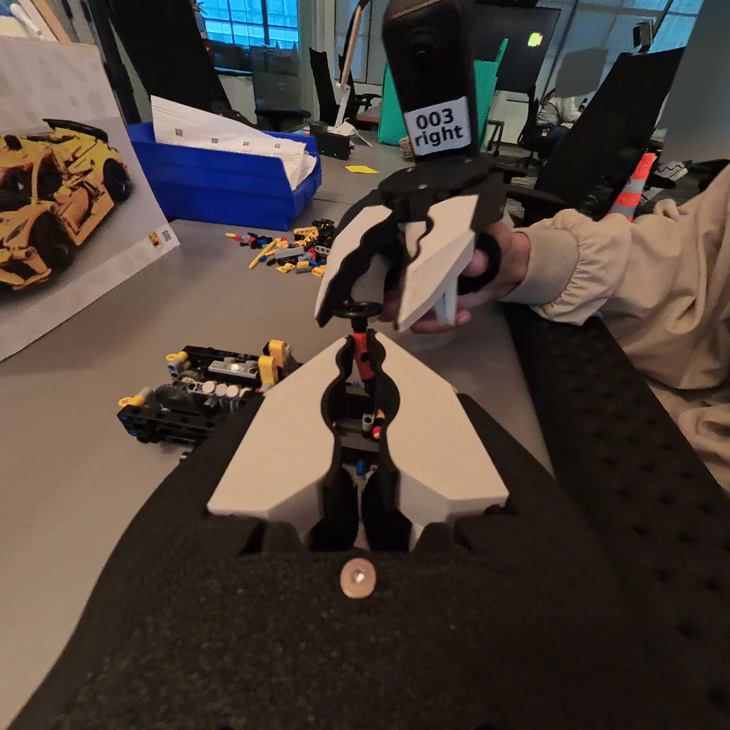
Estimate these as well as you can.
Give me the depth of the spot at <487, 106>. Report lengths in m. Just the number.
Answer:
1.099
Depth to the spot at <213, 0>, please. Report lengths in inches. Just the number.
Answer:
181.9
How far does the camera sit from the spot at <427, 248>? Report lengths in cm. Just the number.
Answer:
14.6
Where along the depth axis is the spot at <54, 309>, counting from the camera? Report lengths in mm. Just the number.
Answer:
280
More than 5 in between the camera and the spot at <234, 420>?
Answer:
no
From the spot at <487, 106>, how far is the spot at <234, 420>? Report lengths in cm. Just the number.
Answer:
146.4
